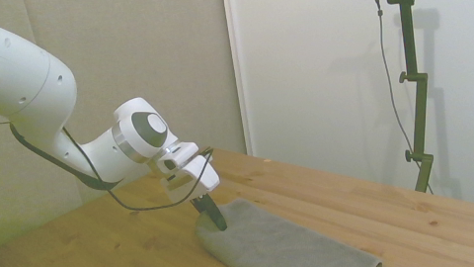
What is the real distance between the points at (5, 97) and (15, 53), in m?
0.06
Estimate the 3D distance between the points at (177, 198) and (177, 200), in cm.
0.8
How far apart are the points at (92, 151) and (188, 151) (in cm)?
18.2
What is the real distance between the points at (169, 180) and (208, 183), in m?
0.11
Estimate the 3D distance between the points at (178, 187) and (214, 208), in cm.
9.5
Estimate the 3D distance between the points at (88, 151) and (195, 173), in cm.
20.6
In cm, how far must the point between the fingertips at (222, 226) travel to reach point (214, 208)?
5.5
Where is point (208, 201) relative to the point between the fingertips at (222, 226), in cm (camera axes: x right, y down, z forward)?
-2.7, -6.5, -2.8
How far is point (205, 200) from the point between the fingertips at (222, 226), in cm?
8.2
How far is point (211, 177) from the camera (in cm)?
80.3
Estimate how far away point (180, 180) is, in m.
0.86
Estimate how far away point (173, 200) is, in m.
0.93
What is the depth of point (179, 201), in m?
0.91
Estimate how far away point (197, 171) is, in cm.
79.4
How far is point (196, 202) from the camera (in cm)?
88.3
